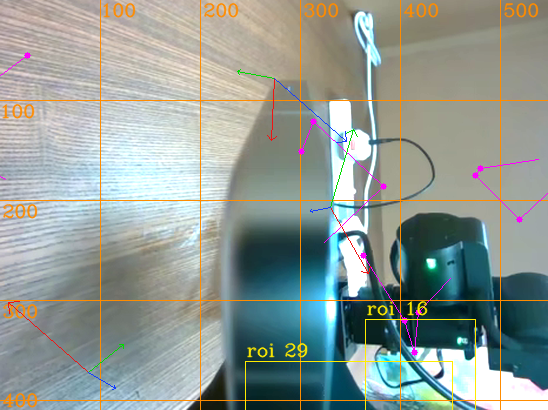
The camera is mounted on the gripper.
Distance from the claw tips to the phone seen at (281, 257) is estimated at 0.051 m.
